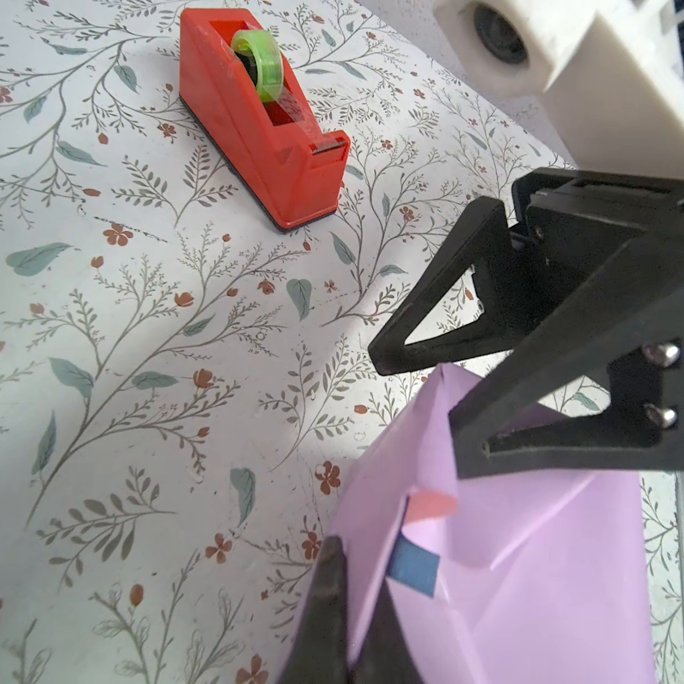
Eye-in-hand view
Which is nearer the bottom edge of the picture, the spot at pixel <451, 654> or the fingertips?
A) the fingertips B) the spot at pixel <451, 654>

B

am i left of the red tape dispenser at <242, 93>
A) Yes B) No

B

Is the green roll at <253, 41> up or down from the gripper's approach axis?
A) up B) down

A

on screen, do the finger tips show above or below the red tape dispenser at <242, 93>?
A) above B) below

B

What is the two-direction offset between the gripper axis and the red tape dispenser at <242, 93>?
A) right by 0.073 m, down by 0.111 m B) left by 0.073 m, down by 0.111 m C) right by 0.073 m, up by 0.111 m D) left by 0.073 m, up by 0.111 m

D

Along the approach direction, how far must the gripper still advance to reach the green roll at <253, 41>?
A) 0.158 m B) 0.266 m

B

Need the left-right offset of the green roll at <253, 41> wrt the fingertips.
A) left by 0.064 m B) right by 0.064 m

A

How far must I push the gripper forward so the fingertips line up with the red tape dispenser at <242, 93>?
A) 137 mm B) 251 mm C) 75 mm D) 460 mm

B

